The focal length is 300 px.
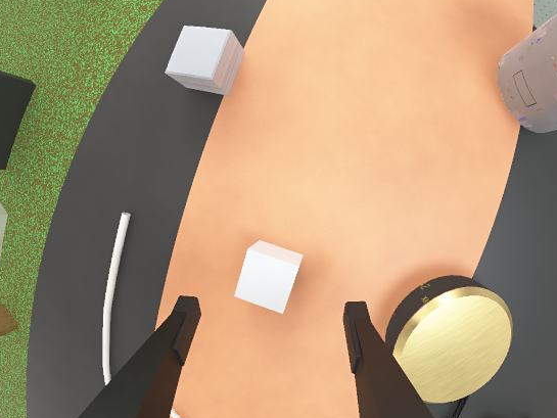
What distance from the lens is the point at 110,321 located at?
21.8 cm

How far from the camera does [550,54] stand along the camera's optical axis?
0.095 metres

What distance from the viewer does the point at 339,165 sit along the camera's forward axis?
0.181m

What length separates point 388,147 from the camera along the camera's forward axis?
0.574ft

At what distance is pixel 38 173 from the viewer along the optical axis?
1.321 metres

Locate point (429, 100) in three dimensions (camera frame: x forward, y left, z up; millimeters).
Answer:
(168, -97, 71)

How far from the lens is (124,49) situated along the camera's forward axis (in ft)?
3.891

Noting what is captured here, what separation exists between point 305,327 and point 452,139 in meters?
0.159

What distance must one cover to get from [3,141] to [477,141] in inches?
85.89

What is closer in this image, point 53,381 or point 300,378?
point 300,378

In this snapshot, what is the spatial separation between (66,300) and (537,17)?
0.743m

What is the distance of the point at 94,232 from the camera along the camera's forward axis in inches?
8.44

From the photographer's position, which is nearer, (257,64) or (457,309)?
(457,309)

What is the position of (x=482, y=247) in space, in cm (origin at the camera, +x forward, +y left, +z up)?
(16.8, -13.8, -2.6)

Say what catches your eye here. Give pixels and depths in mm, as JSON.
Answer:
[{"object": "can", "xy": [450, 336], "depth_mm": 142}, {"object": "cube", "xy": [205, 59], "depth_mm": 156}, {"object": "block", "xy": [268, 275], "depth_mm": 162}]

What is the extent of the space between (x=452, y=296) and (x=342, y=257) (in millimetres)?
72

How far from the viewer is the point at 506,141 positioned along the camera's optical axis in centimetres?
16.0

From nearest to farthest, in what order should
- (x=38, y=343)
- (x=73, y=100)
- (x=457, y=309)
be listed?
(x=457, y=309) < (x=38, y=343) < (x=73, y=100)
